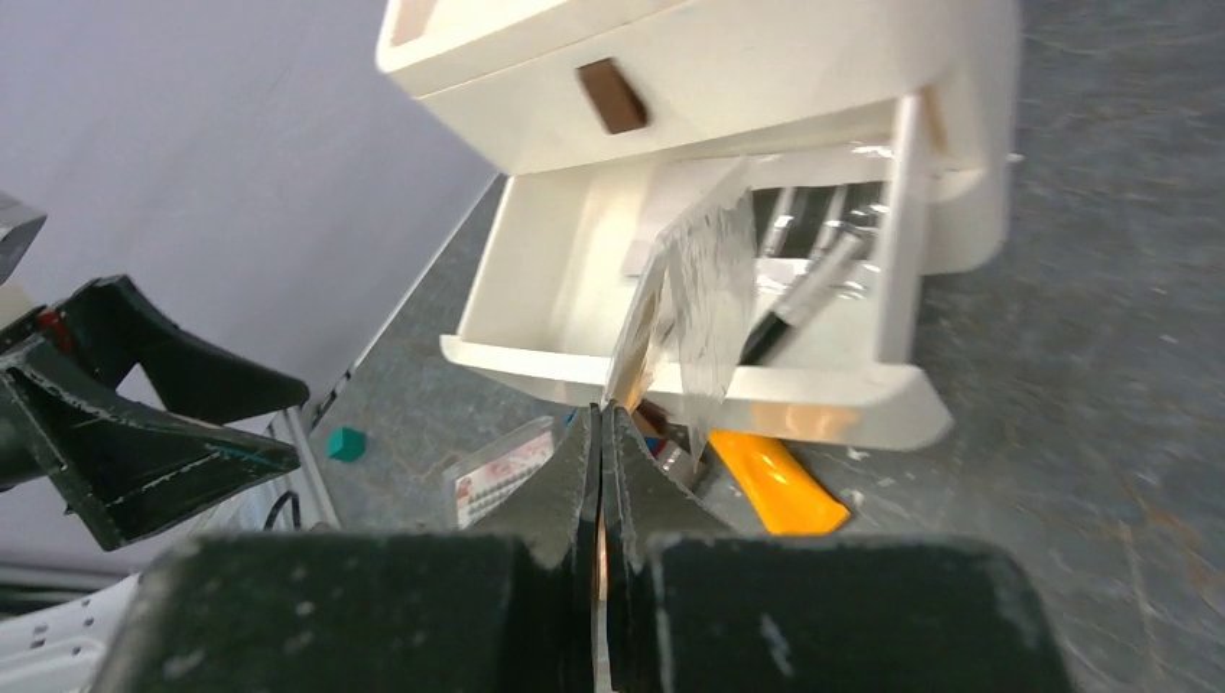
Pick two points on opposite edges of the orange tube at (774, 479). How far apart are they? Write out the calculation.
True span ≈ 3.6 cm
Edges: (751, 503), (795, 459)
Apparent span = √((795 − 751)² + (503 − 459)²) = 62 px
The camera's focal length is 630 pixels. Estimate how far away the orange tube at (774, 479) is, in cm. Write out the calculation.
Depth = focal length × true span ÷ apparent span = 630 × 3.6 ÷ 62 = 36.6 cm
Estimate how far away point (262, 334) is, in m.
0.717
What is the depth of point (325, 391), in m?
0.761
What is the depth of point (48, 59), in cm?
50.4
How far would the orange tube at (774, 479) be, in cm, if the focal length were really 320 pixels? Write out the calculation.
Depth = focal length × true span ÷ apparent span = 320 × 3.6 ÷ 62 = 18.6 cm
